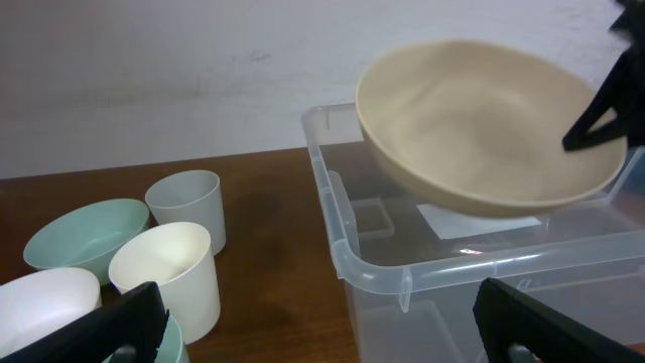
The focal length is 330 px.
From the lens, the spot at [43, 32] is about 49.3 cm away.
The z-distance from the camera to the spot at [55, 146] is 57.6 cm.
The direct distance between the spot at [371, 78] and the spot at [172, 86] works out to 40.6 cm.
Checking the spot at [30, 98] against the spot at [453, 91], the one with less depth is the spot at [453, 91].
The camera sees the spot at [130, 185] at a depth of 54.1 cm.
